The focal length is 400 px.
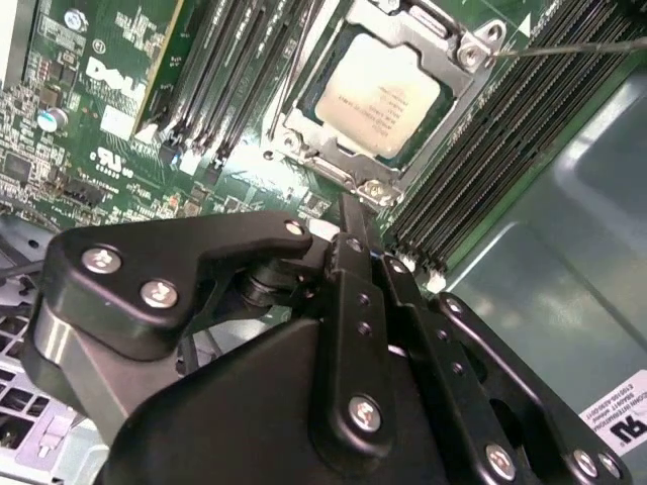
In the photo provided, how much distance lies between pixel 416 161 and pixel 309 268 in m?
0.105

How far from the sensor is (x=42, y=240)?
230mm

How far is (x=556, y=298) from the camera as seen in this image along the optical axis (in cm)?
16.2

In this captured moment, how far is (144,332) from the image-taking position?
6.4 cm

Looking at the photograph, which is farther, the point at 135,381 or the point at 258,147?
the point at 258,147

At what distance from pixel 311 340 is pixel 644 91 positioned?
190mm

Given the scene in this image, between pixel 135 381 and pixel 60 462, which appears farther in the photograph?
pixel 60 462

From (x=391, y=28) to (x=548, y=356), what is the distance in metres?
0.142

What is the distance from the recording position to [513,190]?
20.2 cm

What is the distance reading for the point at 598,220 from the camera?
16.1 cm

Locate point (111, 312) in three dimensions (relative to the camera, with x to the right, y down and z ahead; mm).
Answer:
(-34, 12, 63)

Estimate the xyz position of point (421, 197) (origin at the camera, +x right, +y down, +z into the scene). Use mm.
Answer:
(50, -22, 202)

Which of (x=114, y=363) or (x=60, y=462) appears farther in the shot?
(x=60, y=462)

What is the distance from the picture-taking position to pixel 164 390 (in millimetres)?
60

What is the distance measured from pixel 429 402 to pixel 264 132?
0.143 meters

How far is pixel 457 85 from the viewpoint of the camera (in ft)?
0.564

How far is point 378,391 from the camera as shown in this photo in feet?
0.222

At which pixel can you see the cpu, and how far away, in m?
[380, 100], 0.172 m
